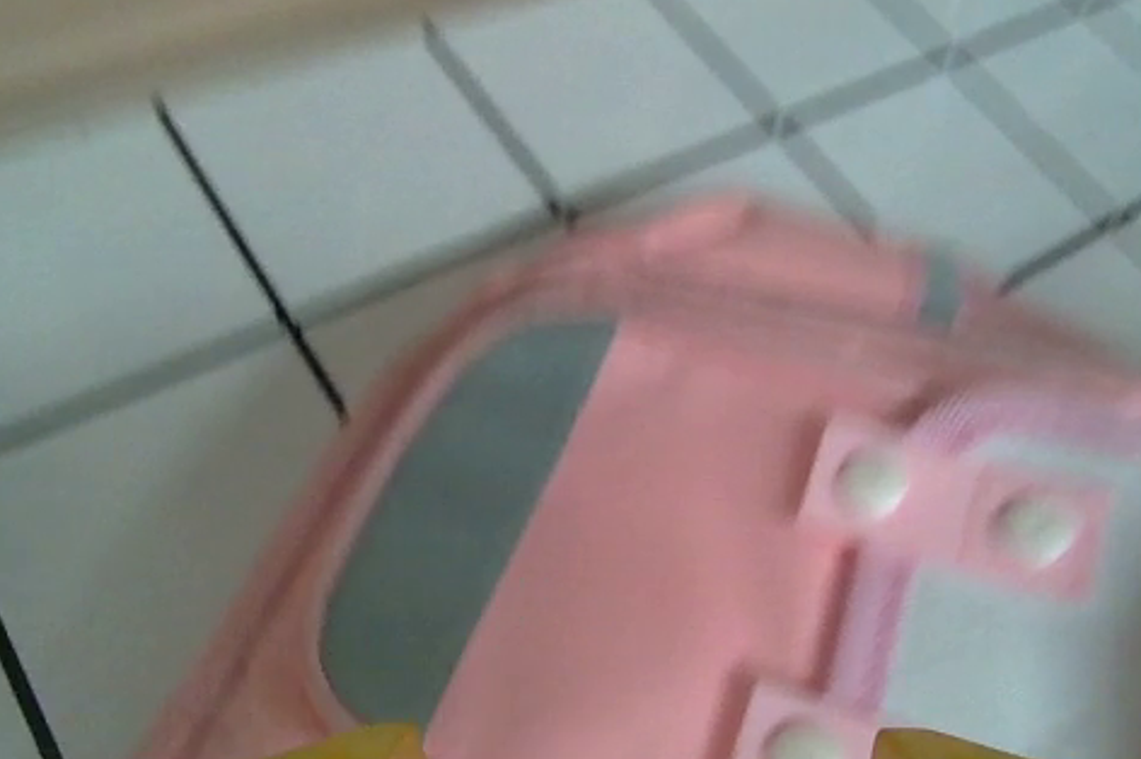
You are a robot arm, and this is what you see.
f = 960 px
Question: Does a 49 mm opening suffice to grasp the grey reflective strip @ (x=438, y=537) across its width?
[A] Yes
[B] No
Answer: [A] Yes

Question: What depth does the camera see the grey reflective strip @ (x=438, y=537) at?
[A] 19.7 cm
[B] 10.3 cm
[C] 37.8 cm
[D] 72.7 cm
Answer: [A] 19.7 cm

